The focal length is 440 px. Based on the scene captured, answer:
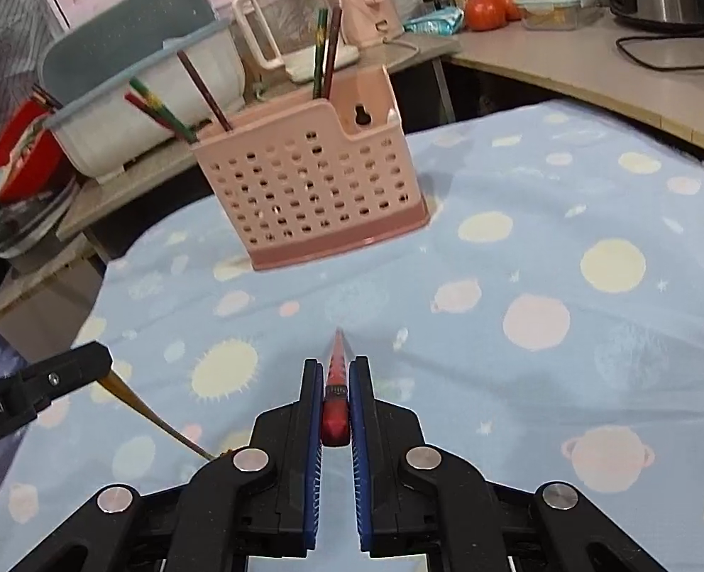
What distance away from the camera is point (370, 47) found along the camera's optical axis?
2.709 ft

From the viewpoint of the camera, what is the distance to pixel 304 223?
40.4 centimetres

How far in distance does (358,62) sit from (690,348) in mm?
741

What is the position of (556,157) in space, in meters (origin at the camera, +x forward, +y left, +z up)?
(0.420, -0.219, 0.135)

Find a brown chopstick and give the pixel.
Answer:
(157, 414)

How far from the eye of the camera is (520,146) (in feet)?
1.516

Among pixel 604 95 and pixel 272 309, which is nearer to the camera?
pixel 272 309

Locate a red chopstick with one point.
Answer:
(336, 392)

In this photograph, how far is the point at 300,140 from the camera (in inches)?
13.74

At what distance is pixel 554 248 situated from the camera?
1.063ft

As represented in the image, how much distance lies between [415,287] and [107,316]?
372mm

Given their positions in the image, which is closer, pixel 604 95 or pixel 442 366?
pixel 442 366

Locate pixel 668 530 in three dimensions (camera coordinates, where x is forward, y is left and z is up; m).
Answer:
(0.150, -0.156, -0.122)

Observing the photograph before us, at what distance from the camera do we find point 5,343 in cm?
83.2

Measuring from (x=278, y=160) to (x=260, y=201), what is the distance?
4.4 centimetres

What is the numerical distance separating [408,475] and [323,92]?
354 mm

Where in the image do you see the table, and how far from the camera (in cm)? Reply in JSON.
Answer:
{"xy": [619, 357], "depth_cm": 23.5}

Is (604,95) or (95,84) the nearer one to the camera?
(604,95)

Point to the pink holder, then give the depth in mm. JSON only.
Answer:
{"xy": [314, 176], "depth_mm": 372}

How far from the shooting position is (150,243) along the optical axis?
1.935 ft

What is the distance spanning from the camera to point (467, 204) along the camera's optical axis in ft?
1.310
